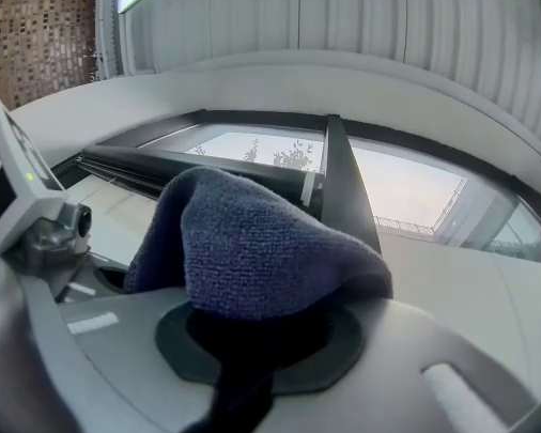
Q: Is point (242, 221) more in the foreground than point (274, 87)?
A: yes
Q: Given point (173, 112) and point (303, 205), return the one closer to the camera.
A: point (303, 205)
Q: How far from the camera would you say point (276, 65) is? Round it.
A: 28 in
